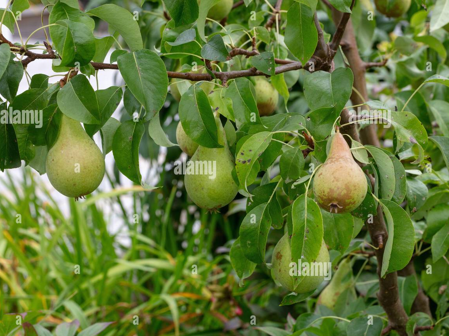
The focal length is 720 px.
Input: Roughly how long would you say the green pear near <213, 181> is? Write numbers in words.
Output: ten centimetres
Input: The green pear near <213, 181> — how wide is it in reality? Write numbers in words.
Output: five centimetres
Input: Measure the green leaf near <397, 237> for me, longest side. Write numbers in words.
Output: seven centimetres
